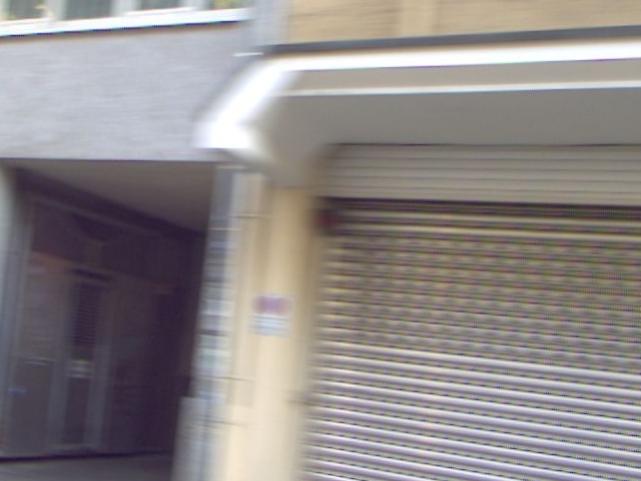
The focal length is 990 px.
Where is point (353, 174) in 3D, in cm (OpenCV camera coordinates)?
(21, -45, 757)

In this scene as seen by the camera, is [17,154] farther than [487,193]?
Yes

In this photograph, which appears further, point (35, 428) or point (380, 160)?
point (35, 428)

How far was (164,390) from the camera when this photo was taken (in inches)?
535

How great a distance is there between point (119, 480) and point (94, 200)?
315cm

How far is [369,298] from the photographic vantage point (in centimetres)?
764

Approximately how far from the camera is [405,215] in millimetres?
7624

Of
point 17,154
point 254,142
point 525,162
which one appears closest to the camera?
point 254,142

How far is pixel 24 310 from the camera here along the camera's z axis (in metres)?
9.72

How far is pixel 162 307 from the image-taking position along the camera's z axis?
13626 millimetres

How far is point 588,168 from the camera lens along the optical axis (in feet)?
23.0

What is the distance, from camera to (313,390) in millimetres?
7658

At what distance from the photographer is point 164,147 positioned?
336 inches

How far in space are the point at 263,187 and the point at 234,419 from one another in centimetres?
168

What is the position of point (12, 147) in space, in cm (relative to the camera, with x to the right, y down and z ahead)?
(-288, -86, 909)

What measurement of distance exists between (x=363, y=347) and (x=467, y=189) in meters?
1.32

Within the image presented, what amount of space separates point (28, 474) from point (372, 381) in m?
3.92

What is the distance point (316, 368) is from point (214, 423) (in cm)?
91

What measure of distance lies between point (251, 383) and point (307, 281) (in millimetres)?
867

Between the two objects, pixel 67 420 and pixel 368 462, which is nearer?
pixel 368 462

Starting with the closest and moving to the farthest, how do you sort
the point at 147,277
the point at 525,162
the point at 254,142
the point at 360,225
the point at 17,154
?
the point at 254,142, the point at 525,162, the point at 360,225, the point at 17,154, the point at 147,277

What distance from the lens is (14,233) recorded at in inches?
377

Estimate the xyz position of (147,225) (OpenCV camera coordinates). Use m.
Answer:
(-2.11, -0.18, 12.02)
